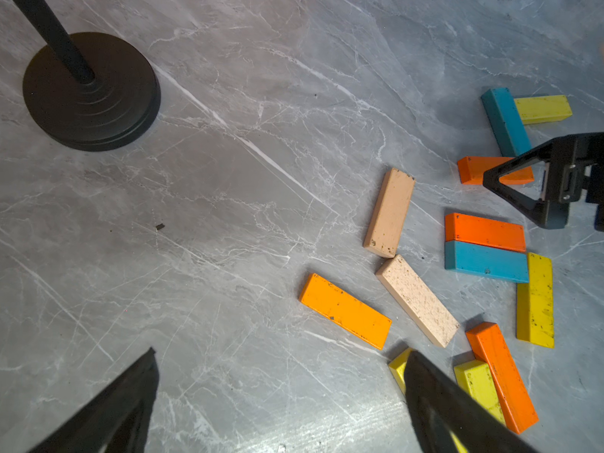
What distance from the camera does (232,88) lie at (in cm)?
27.1

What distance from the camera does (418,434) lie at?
9.2 centimetres

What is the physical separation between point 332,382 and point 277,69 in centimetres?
31.3

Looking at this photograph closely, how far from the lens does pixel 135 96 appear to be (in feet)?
0.75

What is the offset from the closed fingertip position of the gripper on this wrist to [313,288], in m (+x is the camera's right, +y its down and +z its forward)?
(0.017, 0.004, 0.138)

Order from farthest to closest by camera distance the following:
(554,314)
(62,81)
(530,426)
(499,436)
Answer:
1. (554,314)
2. (530,426)
3. (62,81)
4. (499,436)

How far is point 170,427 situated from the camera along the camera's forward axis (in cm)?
19.8

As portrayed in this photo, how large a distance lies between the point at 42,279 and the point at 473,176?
0.43m

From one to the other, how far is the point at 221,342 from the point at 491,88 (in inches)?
16.90

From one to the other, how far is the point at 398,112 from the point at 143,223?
30.6 centimetres

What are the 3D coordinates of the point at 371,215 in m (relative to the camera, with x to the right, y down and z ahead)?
(0.074, -0.011, 0.279)

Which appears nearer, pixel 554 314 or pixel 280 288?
pixel 280 288

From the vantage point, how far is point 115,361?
0.20m

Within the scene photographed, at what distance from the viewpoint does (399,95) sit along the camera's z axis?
32.3cm

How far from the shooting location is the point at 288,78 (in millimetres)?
290

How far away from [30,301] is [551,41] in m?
0.72

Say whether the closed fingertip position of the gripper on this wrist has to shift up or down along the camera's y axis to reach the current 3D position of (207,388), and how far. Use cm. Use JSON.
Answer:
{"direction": "down", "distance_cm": 7.8}

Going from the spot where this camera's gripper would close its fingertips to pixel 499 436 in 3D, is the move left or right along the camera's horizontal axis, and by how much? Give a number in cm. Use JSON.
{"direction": "right", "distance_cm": 5.4}

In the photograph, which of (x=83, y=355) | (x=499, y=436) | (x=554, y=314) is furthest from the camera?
(x=554, y=314)

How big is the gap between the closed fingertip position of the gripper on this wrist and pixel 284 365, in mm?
148

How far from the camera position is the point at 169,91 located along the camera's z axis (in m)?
0.25

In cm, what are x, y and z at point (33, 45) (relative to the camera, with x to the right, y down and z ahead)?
(-26.7, -16.9, 22.9)

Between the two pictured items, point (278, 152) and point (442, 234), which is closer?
point (278, 152)

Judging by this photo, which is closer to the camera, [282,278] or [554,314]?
[282,278]

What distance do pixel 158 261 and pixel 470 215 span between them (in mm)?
338

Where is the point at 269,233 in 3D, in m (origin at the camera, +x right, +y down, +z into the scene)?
(-0.033, 0.007, 0.248)

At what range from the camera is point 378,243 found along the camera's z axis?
0.845 feet
